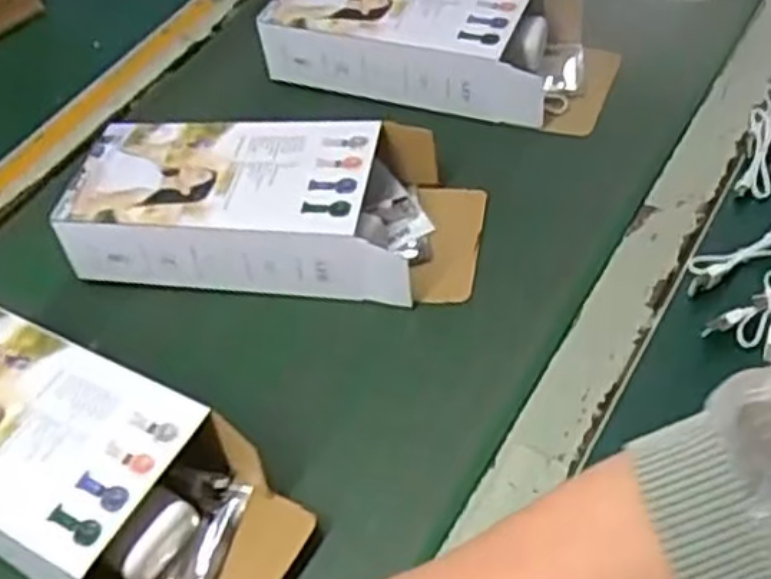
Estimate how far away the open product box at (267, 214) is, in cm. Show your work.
Opposite edges: (62, 195), (483, 231)
True span ≈ 27.2 cm
Apparent span = sqrt((483 - 62)^2 + (231 - 195)^2) = 423 px
Focal length ≈ 890 px
Distance from the camera = focal length * true span / apparent span = 890 * 27.2 / 423 = 57.2 cm
